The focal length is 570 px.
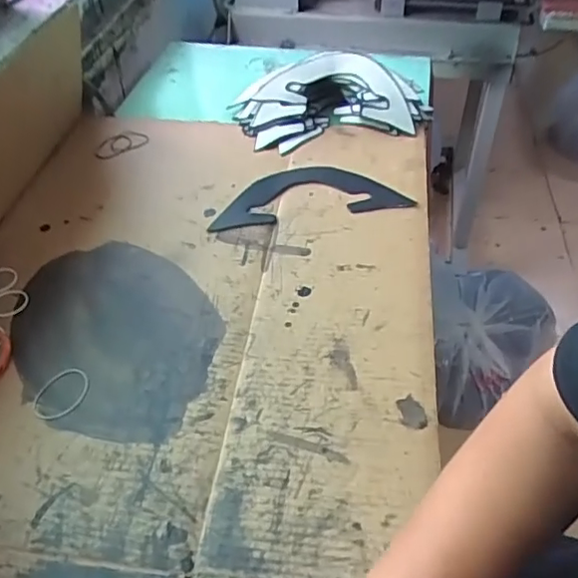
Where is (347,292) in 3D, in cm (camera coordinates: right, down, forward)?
(6.6, 0.4, 65.1)

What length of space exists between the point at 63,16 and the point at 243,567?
809 millimetres

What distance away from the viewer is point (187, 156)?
0.888 m

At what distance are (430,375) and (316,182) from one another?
0.348 meters

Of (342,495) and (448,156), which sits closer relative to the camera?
(342,495)

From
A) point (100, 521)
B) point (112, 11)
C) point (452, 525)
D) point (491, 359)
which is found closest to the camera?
point (452, 525)

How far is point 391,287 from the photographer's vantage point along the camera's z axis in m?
0.649

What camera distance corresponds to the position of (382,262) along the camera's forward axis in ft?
2.232

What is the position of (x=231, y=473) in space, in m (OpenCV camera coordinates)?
(-0.051, 0.165, 0.508)

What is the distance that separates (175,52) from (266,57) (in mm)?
237

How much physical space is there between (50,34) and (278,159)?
1.239 ft

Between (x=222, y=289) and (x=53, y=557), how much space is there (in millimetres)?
318

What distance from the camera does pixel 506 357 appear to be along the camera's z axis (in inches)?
55.48

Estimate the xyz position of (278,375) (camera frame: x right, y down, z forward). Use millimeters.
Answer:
(-11, 87, 579)

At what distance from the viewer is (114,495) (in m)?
0.498

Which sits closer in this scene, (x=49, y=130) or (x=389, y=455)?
(x=389, y=455)

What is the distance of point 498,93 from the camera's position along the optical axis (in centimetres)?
120.4

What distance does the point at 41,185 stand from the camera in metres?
0.800

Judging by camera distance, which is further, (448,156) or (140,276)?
(448,156)

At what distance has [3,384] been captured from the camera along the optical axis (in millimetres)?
586

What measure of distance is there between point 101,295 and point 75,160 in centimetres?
29.2

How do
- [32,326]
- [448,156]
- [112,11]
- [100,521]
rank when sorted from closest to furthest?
[100,521] → [32,326] → [112,11] → [448,156]

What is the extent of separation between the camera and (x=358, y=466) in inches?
19.89
